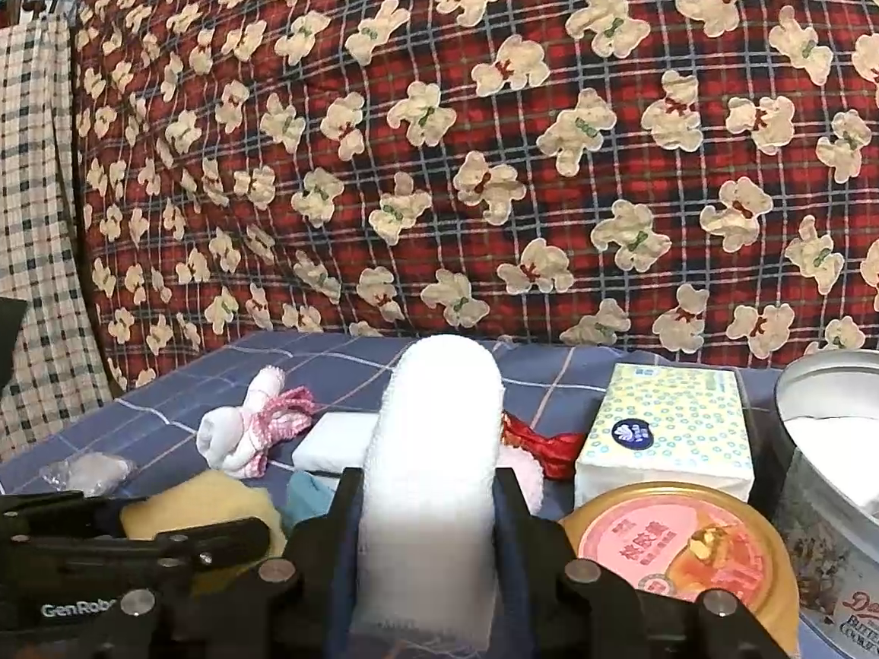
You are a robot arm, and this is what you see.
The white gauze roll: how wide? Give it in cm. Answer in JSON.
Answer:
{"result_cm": 3.0}
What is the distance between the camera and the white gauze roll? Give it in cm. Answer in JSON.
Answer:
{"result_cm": 9.9}
